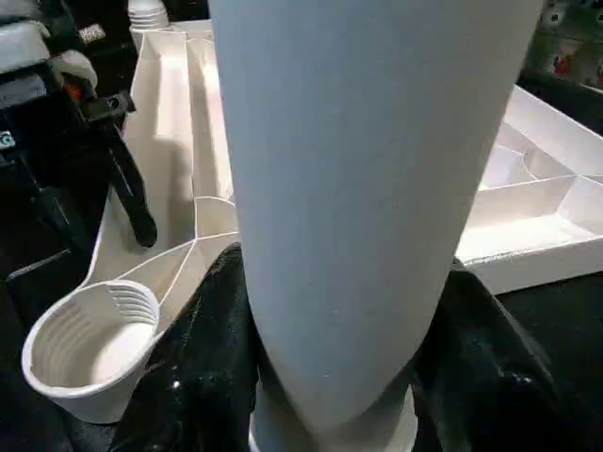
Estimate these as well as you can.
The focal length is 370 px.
Query: Tell me which of the surface at (326, 100) and the surface at (344, 353) sits nearer to the lens.
Result: surface at (326, 100)
Query: Between the surface at (342, 283) and the surface at (338, 20), what's closest to the camera?
Result: surface at (338, 20)
Query: What distance is the surface at (361, 198) from the camera at (mm)? Just the number.
Result: 49
Query: Taking depth into account, what's the distance between the surface at (338, 20) and the loose leg @ (366, 188) (mm)? Just the number.
Result: 20
Query: For this image, determine the depth of the loose leg @ (366, 188). Answer in mm. Just the number.
Result: 48
Query: Looking at this photo, what's the depth of the surface at (354, 227) (mm)? Just the number.
Result: 52
